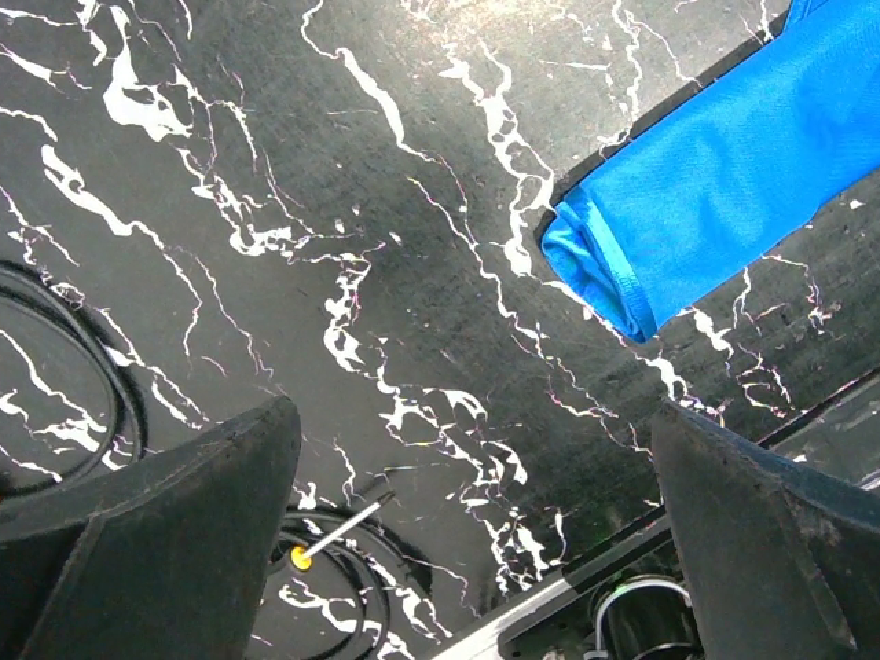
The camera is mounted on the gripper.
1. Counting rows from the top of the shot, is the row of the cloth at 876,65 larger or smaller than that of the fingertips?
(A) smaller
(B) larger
(A)
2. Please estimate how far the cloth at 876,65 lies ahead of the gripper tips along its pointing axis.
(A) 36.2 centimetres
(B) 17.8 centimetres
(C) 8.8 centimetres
(B)
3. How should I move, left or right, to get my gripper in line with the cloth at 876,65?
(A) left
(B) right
(B)
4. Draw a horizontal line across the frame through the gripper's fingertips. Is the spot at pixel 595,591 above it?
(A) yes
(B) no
(B)
